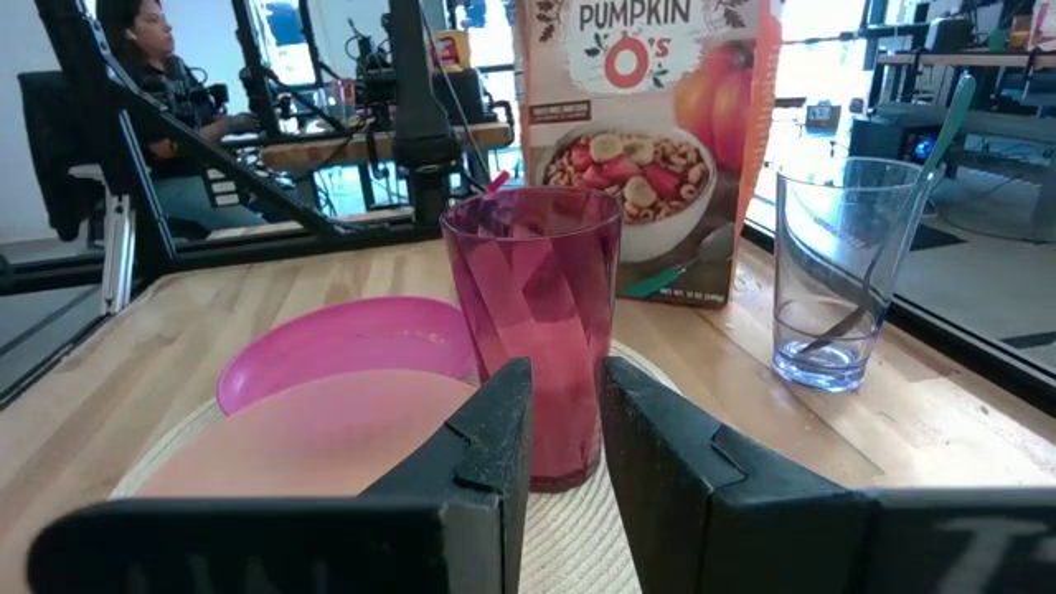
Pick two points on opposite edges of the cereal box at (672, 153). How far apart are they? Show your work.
Real size ≈ 20.2 cm
Edges: (525, 153), (763, 153)
Size in pixels = 763 − 525 = 238 px
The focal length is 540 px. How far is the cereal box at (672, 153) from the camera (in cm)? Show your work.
Distance = focal length × real size / size in pixels = 540 × 20.2 / 238 = 45.8 cm
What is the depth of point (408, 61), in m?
0.657
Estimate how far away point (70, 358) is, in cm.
49.8
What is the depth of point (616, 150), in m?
0.464
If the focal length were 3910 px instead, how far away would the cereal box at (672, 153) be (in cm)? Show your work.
Distance = focal length × real size / size in pixels = 3910 × 20.2 / 238 = 331.9 cm
